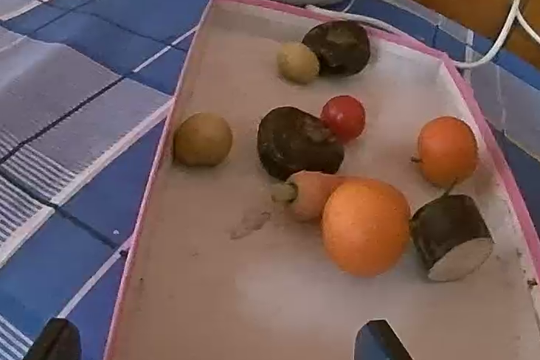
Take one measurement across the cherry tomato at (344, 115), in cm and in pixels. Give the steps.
Real span: about 2.6 cm
Endpoints: (330, 99), (361, 134)
Span in the image = sqrt((361 - 330)^2 + (134 - 99)^2) = 47 px
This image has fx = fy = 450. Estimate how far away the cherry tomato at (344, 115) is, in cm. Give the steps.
Depth = focal length * real span / span in the image = 450 * 2.6 / 47 = 24.9 cm
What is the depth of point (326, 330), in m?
0.173
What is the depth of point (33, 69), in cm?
26.1
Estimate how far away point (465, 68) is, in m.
0.367
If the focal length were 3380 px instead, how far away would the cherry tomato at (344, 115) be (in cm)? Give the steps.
Depth = focal length * real span / span in the image = 3380 * 2.6 / 47 = 187.0 cm
